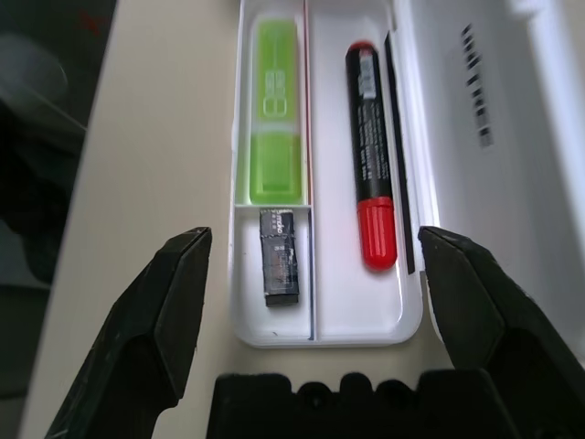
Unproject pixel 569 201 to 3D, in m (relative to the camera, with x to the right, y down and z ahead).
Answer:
(0.066, -0.004, 0.083)

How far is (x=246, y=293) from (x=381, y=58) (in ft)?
0.491

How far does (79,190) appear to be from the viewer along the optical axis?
7.20 inches

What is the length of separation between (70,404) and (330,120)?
0.170 meters

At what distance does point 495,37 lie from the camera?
4.63 inches

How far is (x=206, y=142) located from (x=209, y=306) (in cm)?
8.6

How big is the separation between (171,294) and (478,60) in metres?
0.132

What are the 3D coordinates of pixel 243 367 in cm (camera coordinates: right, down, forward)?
(-2.0, 6.7, 16.3)

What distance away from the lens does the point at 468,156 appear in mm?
137

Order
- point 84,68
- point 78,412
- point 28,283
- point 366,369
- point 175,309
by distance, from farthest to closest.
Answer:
point 84,68 > point 28,283 > point 366,369 > point 175,309 > point 78,412

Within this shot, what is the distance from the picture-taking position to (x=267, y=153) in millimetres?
179

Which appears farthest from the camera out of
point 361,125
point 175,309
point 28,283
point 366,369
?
point 28,283

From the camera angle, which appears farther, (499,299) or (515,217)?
(515,217)

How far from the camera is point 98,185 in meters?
0.184

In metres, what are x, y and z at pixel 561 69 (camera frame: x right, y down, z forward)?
(0.069, -0.038, 0.090)

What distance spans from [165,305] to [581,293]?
9.3 cm

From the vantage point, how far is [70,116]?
0.354 m

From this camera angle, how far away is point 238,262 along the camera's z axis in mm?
174

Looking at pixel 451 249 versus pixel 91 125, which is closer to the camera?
pixel 451 249

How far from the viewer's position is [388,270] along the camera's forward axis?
0.569 ft

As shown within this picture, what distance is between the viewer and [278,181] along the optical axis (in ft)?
0.574

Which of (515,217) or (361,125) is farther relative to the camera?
(361,125)

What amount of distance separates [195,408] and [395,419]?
12.8 cm
